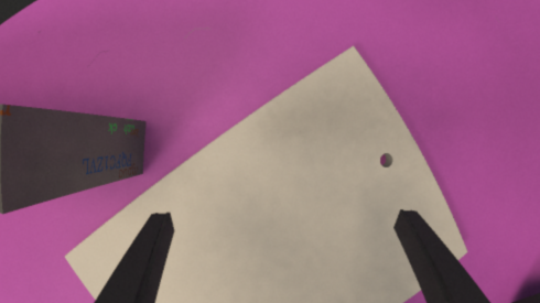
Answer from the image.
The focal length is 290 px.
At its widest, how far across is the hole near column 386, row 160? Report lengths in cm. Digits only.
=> 0.7
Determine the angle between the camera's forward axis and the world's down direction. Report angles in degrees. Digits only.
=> 2
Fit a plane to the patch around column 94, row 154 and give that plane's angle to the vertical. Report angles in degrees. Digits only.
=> 0
